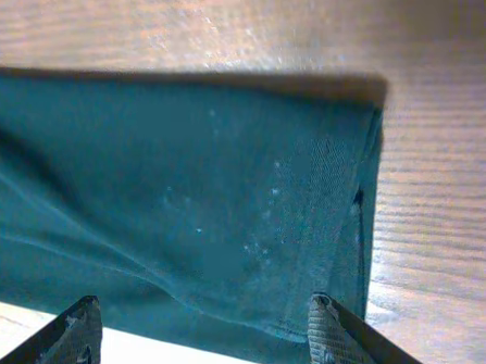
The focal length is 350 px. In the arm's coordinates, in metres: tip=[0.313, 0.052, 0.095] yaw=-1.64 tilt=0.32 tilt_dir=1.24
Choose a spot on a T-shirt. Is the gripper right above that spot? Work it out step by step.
T-shirt: at (129, 186)
Going straight down, the gripper lands at: (261, 200)
Offset right in the image ≈ -0.078 m
Offset up in the image ≈ -0.002 m
Image right, in the arm's axes = (cos(yaw), sin(yaw)) = (cos(-1.64), sin(-1.64)) = (-0.069, -0.998)
Image up, in the arm's axes = (-sin(yaw), cos(yaw)) = (0.998, -0.069)
Move = offset right × image right + offset up × image up = -0.078 × (-0.069, -0.998) + (-0.002) × (0.998, -0.069) = (0.003, 0.078) m
Goal = tip + move = (0.313, 0.052) + (0.003, 0.078) = (0.316, 0.130) m
Length of the move = √(0.003² + 0.078²) = 0.078 m
Lined up (within 0.02 m)? 0.078 ≥ 0.02, so no
